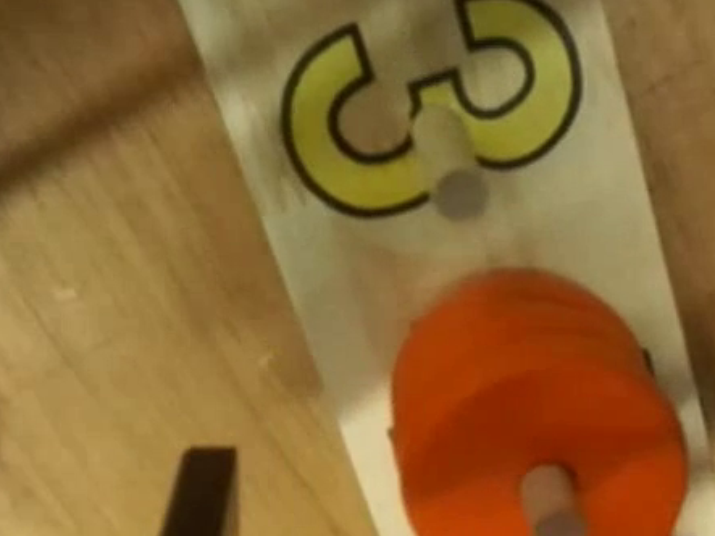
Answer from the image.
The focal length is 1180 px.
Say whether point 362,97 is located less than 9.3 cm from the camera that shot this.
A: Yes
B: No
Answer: B
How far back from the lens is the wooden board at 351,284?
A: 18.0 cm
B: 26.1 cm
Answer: A
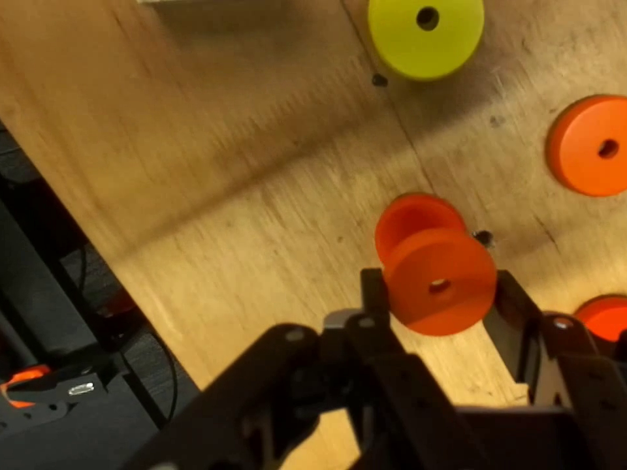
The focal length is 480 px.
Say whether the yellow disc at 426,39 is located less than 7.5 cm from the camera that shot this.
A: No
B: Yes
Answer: A
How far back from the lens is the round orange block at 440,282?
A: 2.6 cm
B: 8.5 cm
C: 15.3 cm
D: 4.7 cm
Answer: C
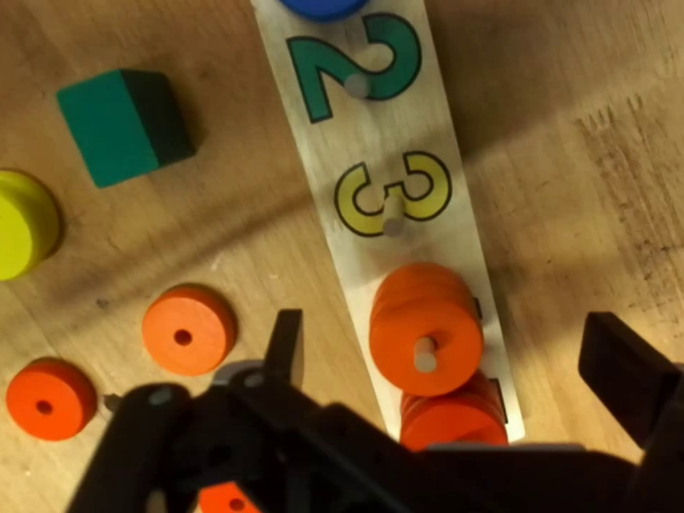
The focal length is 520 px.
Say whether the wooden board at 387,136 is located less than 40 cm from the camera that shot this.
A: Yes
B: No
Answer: A
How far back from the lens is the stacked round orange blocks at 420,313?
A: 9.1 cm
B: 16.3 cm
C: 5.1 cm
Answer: B
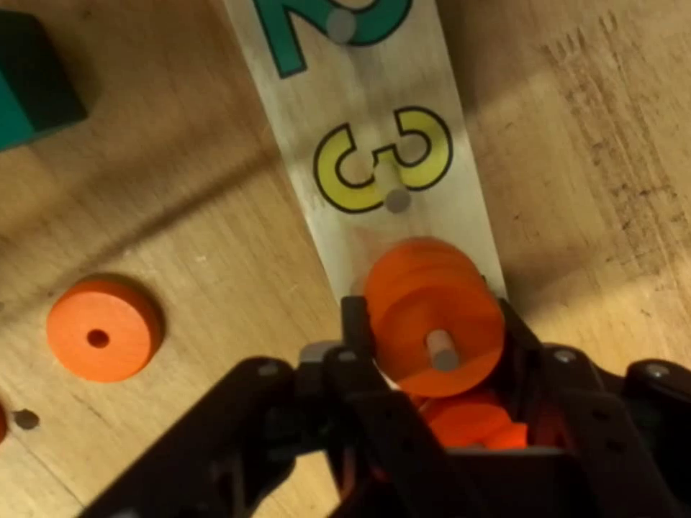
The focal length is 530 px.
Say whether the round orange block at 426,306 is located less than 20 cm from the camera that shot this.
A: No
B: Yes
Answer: B
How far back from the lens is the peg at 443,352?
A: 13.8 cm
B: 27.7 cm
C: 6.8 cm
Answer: A
